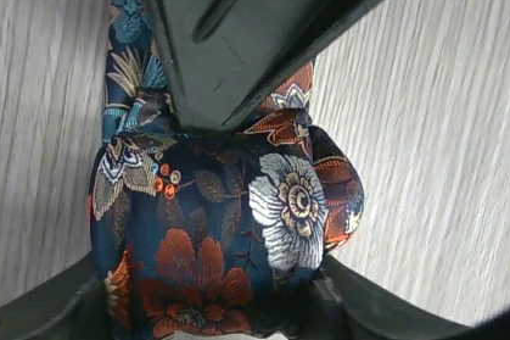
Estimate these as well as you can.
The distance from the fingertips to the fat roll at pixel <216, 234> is 4.5 cm.
